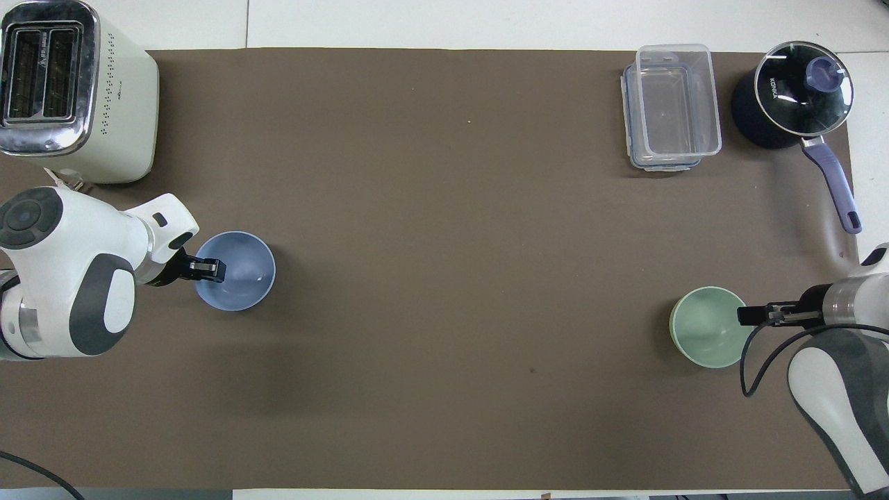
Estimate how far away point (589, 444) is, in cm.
81.7
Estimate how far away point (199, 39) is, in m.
0.909
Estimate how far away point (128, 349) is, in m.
0.840
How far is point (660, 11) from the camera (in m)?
0.913
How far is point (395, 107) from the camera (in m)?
0.891
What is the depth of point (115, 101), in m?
0.762
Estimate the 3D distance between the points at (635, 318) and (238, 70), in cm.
86.0
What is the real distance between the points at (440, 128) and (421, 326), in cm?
36.6
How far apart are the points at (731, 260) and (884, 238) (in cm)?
27.8
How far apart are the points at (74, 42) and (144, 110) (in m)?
0.136
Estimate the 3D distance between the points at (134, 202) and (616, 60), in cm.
93.3
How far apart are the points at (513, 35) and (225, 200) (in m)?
0.623
